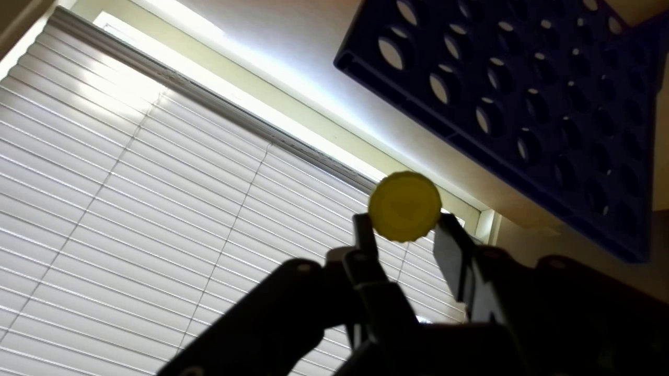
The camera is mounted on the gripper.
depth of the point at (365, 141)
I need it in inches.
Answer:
31.3 in
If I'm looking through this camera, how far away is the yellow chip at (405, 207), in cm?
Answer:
16.2 cm
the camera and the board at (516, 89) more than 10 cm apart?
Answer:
Yes
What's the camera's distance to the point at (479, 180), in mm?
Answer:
739 mm
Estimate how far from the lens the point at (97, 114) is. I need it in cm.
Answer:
56.7 cm
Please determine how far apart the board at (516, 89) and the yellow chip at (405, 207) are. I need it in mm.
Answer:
133 mm
